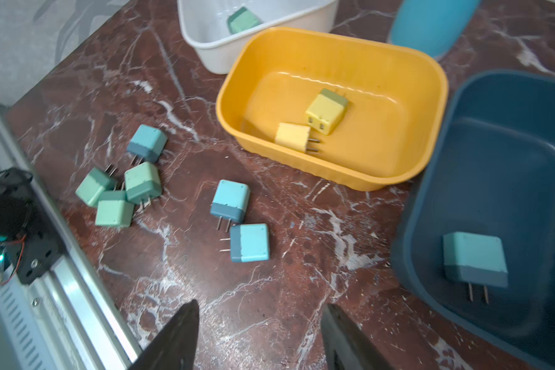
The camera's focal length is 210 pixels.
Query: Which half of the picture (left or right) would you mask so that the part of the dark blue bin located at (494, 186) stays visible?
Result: left
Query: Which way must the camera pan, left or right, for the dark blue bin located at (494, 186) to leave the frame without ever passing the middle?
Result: left
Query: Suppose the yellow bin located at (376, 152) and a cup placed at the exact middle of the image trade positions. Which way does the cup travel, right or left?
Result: right
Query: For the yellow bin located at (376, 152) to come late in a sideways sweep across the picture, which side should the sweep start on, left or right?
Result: left
